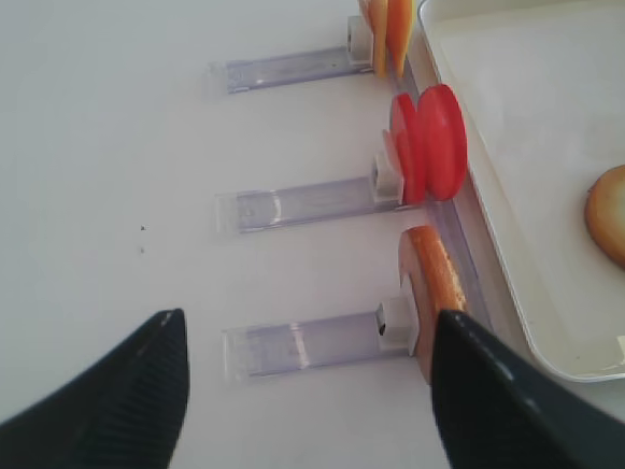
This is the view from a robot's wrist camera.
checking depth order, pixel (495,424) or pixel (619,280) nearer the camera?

pixel (495,424)

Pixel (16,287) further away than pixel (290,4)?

no

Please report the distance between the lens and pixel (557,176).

approx. 42.4cm

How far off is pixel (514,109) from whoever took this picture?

approx. 45.8cm

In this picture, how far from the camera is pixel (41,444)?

approx. 6.8cm

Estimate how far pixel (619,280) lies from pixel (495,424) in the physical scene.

approx. 35.0cm

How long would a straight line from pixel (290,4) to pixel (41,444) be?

approx. 54.0cm

